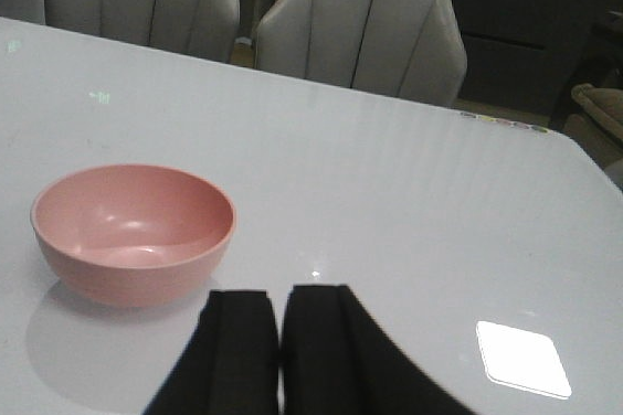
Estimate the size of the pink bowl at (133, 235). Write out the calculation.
True span: about 12.3 cm
Edge pixels: (37, 235), (230, 235)
Span in the image = 230 - 37 = 193 px
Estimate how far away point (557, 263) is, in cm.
51.1
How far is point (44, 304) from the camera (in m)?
0.359
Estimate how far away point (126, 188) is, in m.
0.414
